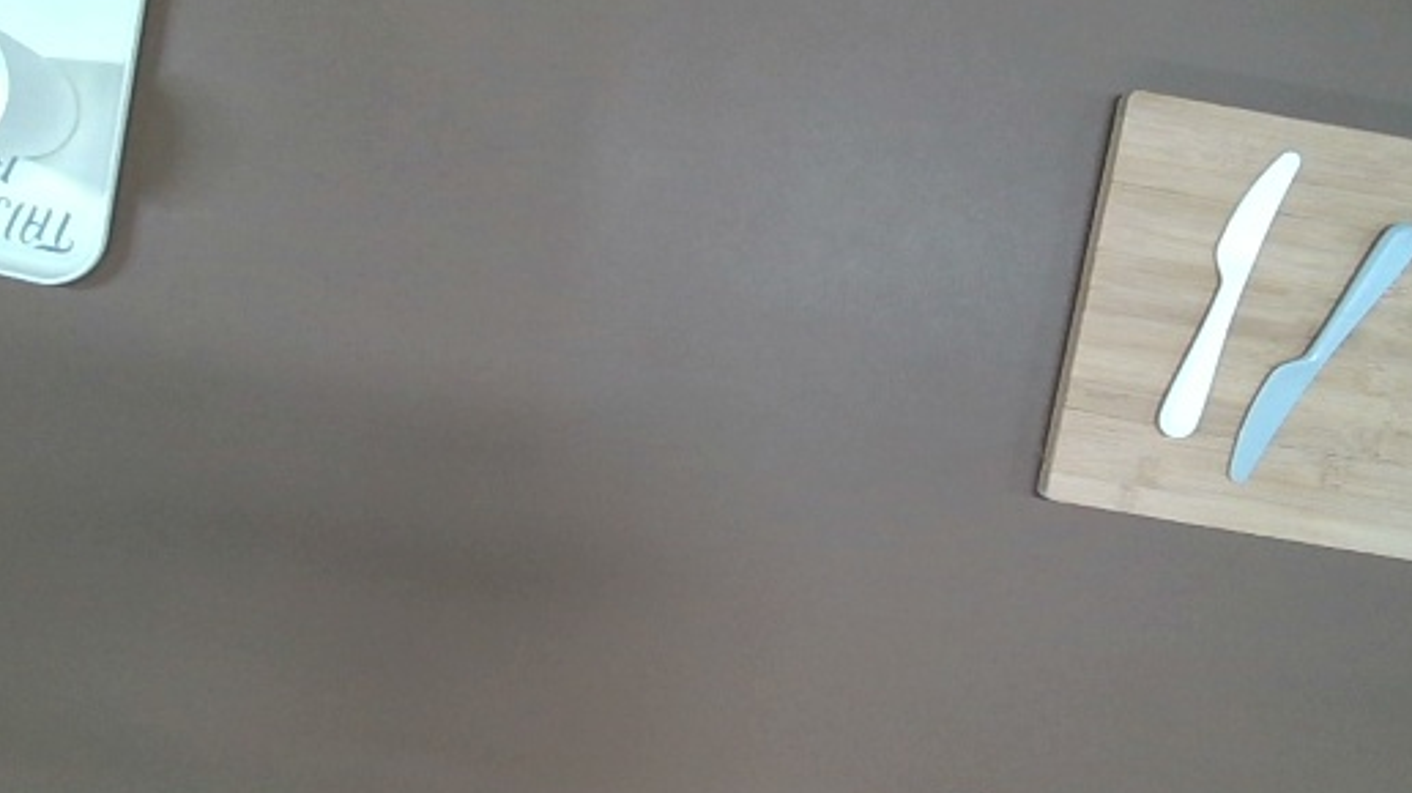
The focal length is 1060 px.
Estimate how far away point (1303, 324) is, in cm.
61.0
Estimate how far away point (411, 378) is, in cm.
62.5
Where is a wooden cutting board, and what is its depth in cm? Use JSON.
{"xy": [1366, 468], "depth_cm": 62.2}
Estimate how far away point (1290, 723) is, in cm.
65.6
